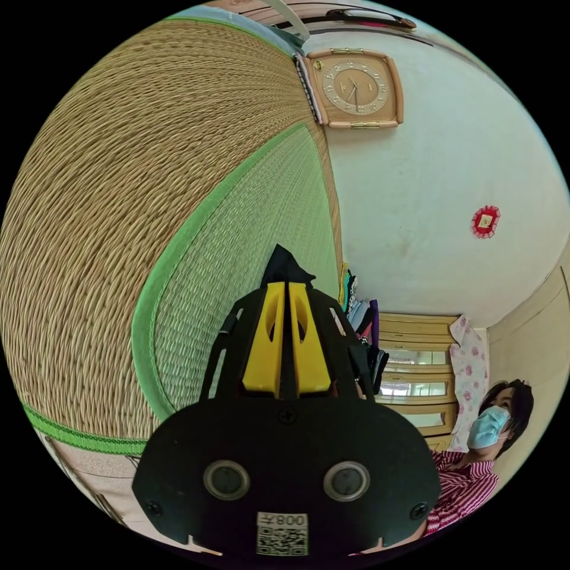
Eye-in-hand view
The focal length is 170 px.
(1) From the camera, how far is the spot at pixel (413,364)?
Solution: 1.534 meters
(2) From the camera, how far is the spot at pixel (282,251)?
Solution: 0.264 meters
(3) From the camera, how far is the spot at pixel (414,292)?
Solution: 1.469 meters
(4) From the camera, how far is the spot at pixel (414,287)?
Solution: 1.403 meters
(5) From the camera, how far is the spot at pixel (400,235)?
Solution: 1.007 meters
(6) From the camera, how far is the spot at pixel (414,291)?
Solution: 1.464 meters
